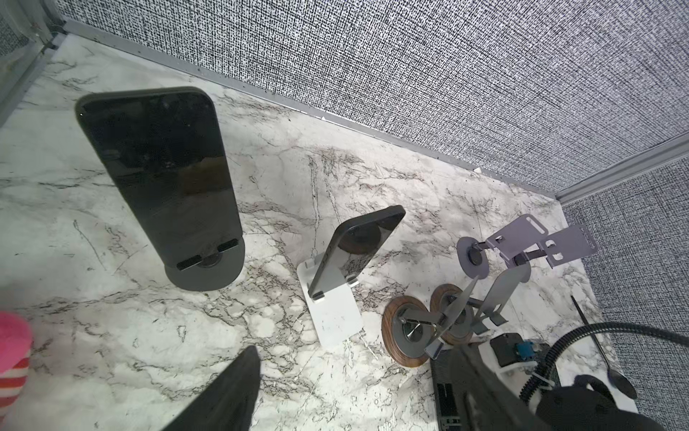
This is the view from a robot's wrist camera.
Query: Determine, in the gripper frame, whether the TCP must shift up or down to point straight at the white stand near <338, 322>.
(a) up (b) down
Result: (b)
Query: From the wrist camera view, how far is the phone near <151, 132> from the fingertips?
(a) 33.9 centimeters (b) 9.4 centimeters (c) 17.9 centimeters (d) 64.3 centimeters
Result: (c)
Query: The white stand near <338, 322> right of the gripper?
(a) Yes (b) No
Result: (b)
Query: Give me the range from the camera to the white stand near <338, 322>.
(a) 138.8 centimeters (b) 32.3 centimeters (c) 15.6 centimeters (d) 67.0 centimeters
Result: (b)
